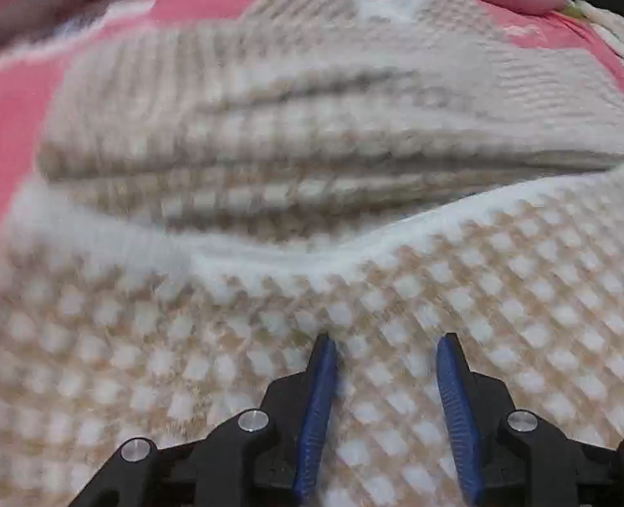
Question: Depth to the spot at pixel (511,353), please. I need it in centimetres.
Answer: around 10.4 cm

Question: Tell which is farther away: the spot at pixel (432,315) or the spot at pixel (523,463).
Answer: the spot at pixel (432,315)

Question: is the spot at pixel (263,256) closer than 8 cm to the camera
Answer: no

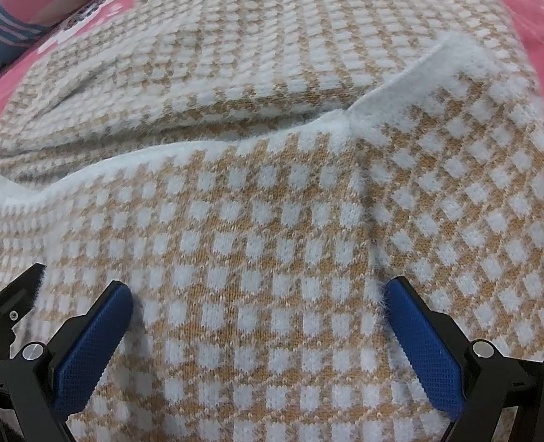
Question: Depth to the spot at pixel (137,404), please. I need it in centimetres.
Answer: around 9.6 cm

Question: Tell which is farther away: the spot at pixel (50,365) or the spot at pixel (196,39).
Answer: the spot at pixel (196,39)

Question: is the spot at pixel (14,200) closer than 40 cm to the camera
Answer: yes

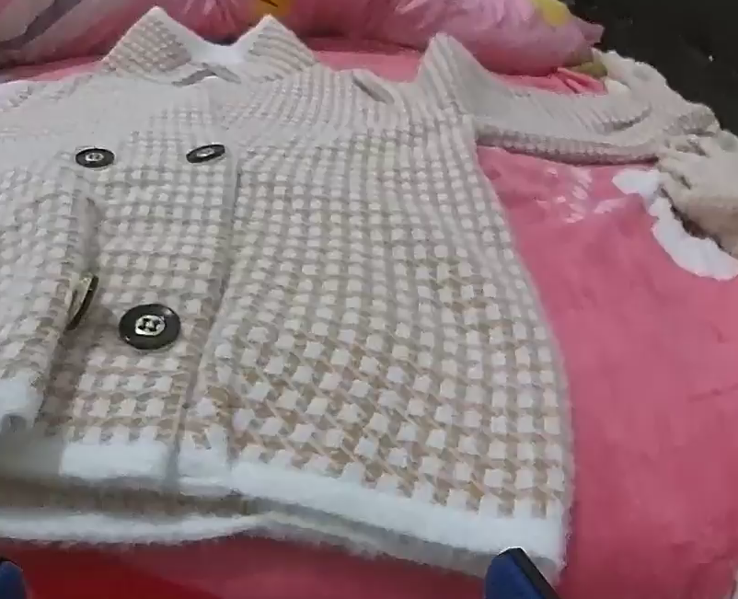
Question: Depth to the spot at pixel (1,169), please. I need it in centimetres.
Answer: around 34.0 cm

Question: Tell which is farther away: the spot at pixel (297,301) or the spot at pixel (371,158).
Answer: the spot at pixel (371,158)

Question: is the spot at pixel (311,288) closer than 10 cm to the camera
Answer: no

